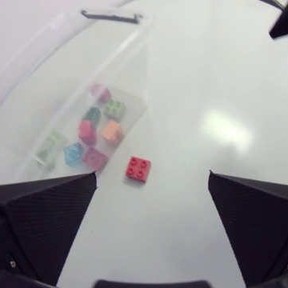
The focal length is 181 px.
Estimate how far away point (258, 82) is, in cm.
34.6
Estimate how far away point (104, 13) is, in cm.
23.2
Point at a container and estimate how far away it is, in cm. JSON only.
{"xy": [24, 80], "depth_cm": 22.7}
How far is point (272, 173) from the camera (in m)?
0.259
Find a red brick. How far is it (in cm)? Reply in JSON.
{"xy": [137, 169], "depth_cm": 27.2}
